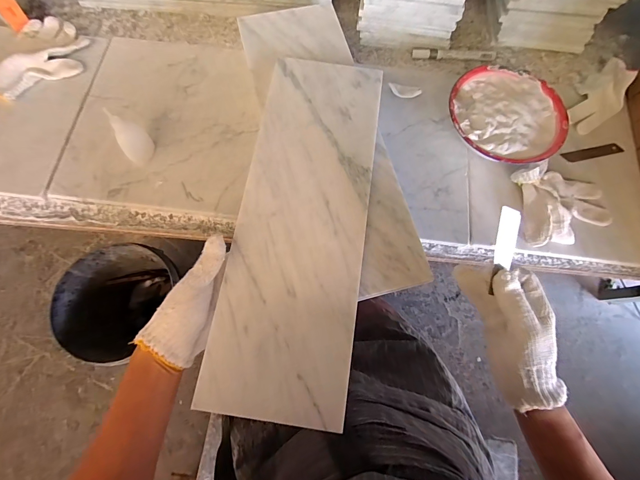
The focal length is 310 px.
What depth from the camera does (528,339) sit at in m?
0.281

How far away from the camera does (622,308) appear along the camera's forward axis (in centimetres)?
112.3

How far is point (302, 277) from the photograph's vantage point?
1.149 ft

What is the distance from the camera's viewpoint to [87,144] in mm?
475

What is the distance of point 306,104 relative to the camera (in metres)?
0.421

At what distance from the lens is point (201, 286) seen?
32.2 centimetres

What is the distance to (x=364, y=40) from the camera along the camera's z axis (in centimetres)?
54.8

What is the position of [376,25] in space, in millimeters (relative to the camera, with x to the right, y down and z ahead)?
(94, -356, 517)

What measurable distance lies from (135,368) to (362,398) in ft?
0.832

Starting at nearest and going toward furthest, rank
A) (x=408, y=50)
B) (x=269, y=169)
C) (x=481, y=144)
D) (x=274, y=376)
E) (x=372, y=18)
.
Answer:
(x=274, y=376), (x=269, y=169), (x=481, y=144), (x=372, y=18), (x=408, y=50)

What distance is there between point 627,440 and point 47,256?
232.4cm

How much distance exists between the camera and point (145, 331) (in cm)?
30.6

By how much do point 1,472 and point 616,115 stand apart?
6.350 ft

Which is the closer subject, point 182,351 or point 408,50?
point 182,351

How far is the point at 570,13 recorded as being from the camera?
49.6 centimetres

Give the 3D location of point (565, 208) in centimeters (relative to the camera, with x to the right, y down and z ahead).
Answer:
(33.8, -4.3, 42.7)

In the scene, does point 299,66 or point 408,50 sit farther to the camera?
point 408,50

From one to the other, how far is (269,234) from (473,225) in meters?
0.295

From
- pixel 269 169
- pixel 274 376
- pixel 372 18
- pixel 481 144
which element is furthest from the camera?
pixel 372 18

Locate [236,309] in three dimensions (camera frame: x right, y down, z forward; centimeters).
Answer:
(-9.0, 7.6, 33.7)

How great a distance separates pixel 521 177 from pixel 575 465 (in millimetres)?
339

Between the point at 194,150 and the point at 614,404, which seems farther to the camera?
the point at 614,404

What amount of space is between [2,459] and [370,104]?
1601mm
